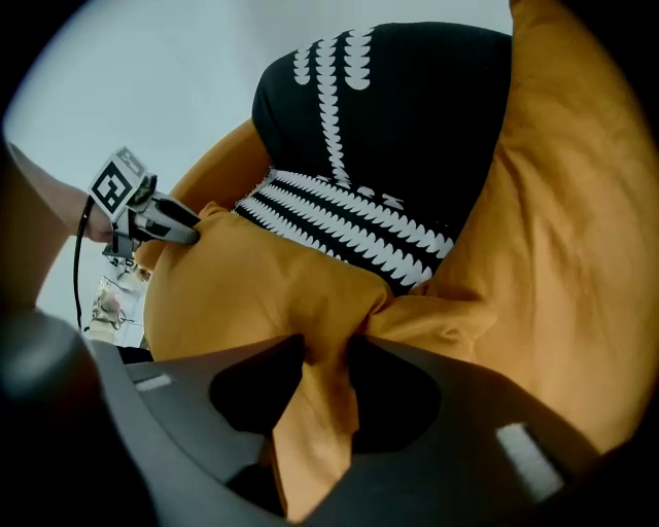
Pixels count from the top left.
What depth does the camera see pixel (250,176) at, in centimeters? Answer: I'd say 41.2 cm.
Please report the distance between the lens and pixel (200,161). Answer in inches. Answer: Roughly 12.4 in.
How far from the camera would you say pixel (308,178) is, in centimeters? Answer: Maybe 38.5 cm.
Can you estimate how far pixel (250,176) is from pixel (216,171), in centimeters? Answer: About 10.2 cm.
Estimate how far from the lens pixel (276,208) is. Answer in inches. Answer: About 14.3 in.
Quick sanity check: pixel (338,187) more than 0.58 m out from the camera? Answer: no
